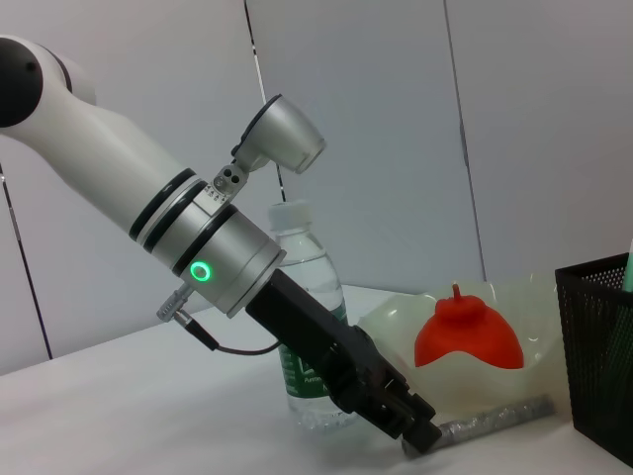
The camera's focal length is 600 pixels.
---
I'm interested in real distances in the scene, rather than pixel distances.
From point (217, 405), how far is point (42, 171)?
roughly 0.46 metres
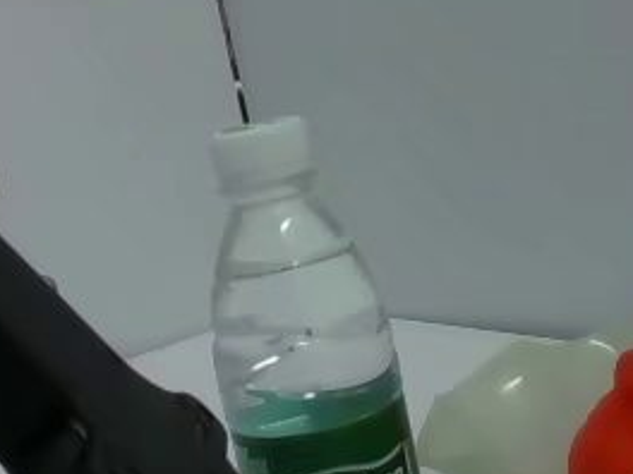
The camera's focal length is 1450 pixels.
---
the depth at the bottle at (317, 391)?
roughly 0.45 metres
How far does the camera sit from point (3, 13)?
roughly 0.93 metres
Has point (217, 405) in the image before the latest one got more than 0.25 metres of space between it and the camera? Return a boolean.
true
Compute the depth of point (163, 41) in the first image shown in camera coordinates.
roughly 0.90 metres
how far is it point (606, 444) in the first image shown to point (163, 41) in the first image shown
roughly 0.79 metres
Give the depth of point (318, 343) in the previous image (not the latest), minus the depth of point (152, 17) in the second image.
-0.62 metres
